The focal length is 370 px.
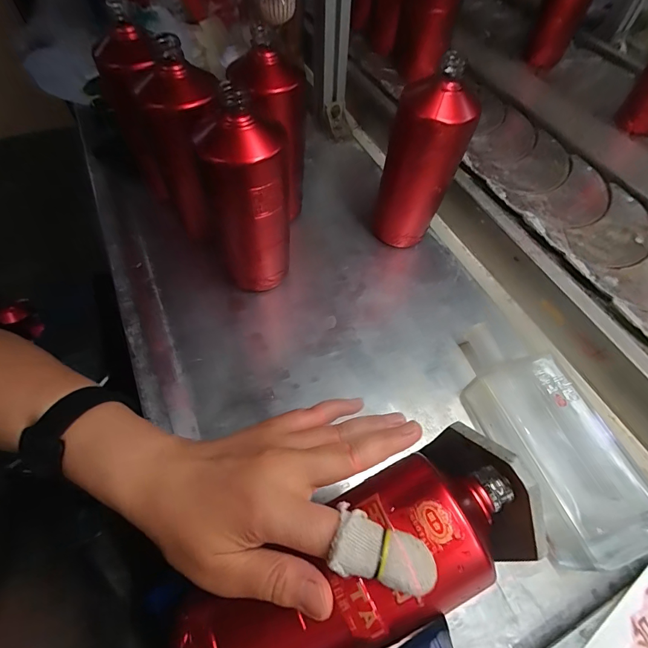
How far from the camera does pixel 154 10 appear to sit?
0.67m

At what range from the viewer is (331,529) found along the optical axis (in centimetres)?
19.2

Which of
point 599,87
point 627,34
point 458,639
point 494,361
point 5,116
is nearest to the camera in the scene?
point 458,639

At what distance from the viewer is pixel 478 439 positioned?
26.4 centimetres

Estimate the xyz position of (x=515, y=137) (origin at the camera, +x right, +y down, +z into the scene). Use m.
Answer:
(0.321, -0.312, 0.619)

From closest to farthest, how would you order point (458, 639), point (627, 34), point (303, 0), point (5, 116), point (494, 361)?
point (458, 639) → point (494, 361) → point (303, 0) → point (627, 34) → point (5, 116)

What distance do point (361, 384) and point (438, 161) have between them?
25.8 centimetres

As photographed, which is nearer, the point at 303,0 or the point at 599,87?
the point at 303,0

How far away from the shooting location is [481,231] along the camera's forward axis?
1.749ft

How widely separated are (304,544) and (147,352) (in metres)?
0.29

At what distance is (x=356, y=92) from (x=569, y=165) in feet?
1.36

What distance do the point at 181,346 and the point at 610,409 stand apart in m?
0.50

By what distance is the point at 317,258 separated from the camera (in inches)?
19.12

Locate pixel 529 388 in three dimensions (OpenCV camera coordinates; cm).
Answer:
(19.8, 6.3, 35.6)

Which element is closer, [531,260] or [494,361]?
[494,361]

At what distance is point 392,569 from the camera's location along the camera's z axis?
182mm

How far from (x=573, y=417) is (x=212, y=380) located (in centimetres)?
35.6

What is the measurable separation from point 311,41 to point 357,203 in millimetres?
364

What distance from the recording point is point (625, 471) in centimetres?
32.1

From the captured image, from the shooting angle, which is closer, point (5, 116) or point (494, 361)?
point (494, 361)

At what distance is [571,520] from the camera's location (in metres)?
0.30

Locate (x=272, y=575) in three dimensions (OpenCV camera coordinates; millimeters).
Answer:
(-26, 127, 186)

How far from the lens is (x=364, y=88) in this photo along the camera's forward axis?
0.74 m
